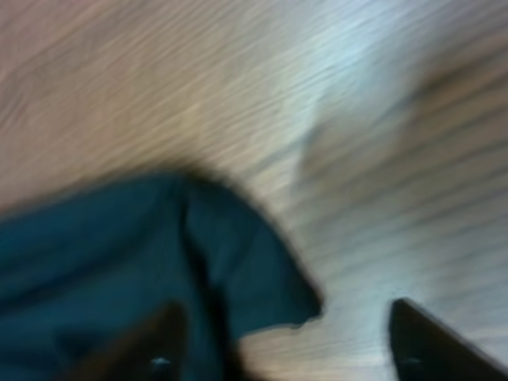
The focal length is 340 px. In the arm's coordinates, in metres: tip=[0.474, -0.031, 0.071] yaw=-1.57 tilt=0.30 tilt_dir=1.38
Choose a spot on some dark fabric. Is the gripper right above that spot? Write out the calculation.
Dark fabric: pixel (69, 271)
Spot straight below the gripper: (332, 207)
Error right in the image ≈ -0.178 m
Error up in the image ≈ -0.072 m
Image right, in the arm's axes = (cos(yaw), sin(yaw)) = (cos(-1.57), sin(-1.57)) = (0.001, -1.000)
Image up, in the arm's axes = (-sin(yaw), cos(yaw)) = (1.000, 0.001)
Move = error right · image right + error up · image up = -0.178 · (0.001, -1.000) + (-0.072) · (1.000, 0.001) = (-0.072, 0.178) m
Target = tip + move = (0.474, -0.031) + (-0.072, 0.178) = (0.402, 0.147) m
Length of the move = √((-0.072)² + 0.178²) = 0.192 m
Lined up (within 0.02 m)? 0.192 ≥ 0.02, so no
